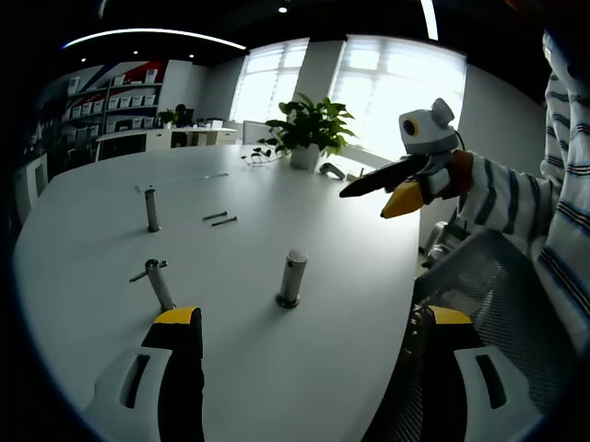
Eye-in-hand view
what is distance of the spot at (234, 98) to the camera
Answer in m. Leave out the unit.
3.333
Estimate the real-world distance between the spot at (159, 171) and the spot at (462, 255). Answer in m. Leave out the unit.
0.787
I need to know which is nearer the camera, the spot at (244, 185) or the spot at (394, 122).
spot at (244, 185)
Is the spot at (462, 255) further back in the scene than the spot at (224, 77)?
No
